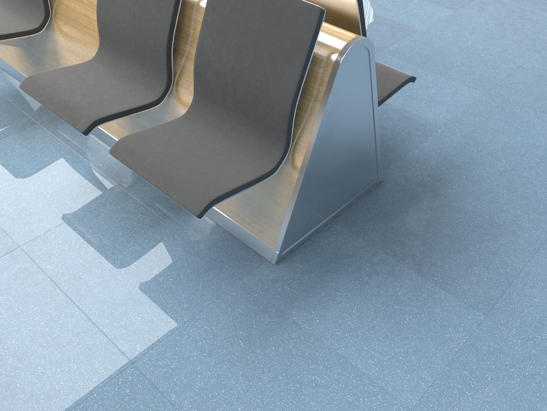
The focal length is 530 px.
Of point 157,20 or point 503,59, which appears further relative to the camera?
point 503,59

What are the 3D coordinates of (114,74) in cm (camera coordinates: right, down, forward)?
(-70, -57, 234)

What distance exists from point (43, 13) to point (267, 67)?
1.51m

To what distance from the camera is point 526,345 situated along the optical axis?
1.81 meters

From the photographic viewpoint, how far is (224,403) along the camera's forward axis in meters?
1.62

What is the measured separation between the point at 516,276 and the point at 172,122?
145 centimetres

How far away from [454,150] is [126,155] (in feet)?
5.30

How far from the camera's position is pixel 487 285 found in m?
2.01

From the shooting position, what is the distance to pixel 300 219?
2044 millimetres

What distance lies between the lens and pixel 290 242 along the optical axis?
6.78 feet

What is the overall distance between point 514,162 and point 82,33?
217 centimetres

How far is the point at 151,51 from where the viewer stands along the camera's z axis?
85.9 inches

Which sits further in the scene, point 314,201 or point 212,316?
point 314,201

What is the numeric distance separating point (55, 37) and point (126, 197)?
3.38 ft

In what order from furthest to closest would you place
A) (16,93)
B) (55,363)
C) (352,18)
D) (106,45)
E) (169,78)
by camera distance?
1. (16,93)
2. (106,45)
3. (169,78)
4. (352,18)
5. (55,363)

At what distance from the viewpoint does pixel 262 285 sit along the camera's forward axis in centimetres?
197

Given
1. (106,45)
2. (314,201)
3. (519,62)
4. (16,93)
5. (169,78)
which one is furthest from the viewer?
(519,62)

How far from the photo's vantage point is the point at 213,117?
206 cm

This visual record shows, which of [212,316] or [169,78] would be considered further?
[169,78]

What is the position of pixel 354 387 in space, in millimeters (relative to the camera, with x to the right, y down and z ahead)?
(254, 572, 1675)

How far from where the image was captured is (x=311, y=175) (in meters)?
1.94

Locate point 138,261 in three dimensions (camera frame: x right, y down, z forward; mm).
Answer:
(-516, 216, 2042)

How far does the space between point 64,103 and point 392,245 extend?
1424 mm
